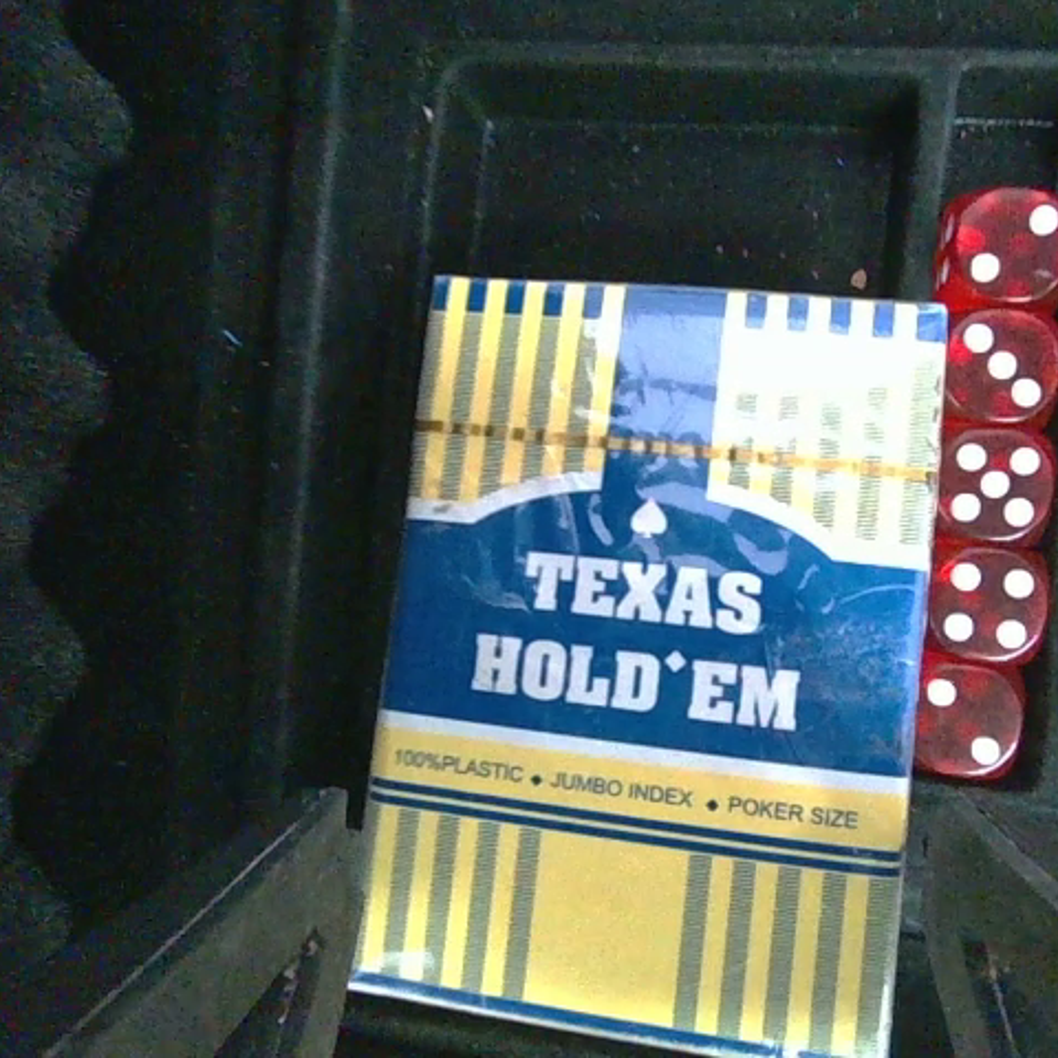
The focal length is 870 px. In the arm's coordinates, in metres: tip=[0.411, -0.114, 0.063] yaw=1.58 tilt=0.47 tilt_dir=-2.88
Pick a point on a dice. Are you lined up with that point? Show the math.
Dice: pixel (1006, 236)
Where the gripper would land: (650, 825)
Gap right in the image ~ 0.046 m
Gap up in the image ~ 0.075 m
Image right, in the arm's axes = (cos(yaw), sin(yaw)) = (cos(1.58), sin(1.58)) = (-0.009, 1.000)
Image up, in the arm's axes = (-sin(yaw), cos(yaw)) = (-1.000, -0.009)
Move = gap right * image right + gap up * image up = 0.046 * (-0.009, 1.000) + 0.075 * (-1.000, -0.009) = (-0.075, 0.045) m
Goal = tip + move = (0.411, -0.114) + (-0.075, 0.045) = (0.336, -0.069) m
Distance to move = sqrt((-0.075)**2 + 0.045**2) = 0.087 m
Lined up (within 0.02 m)? 0.087 >= 0.02, so no
